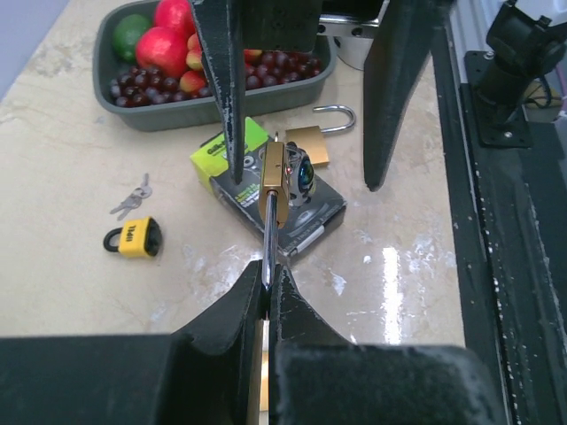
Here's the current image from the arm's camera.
| distance camera to the spot at (x=205, y=136) | 0.514 m |
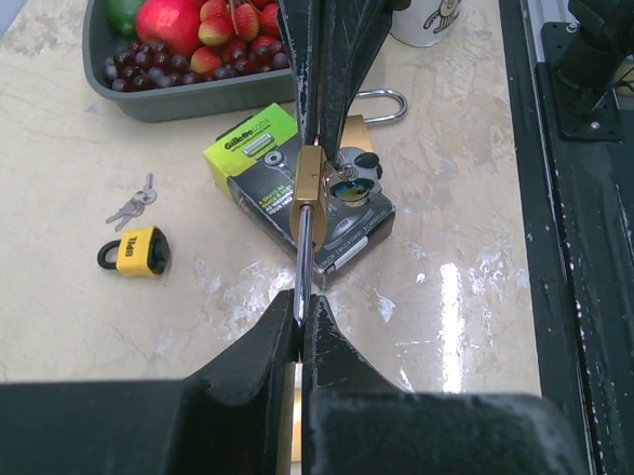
| distance camera to the spot at (x=485, y=190) | 0.459 m |
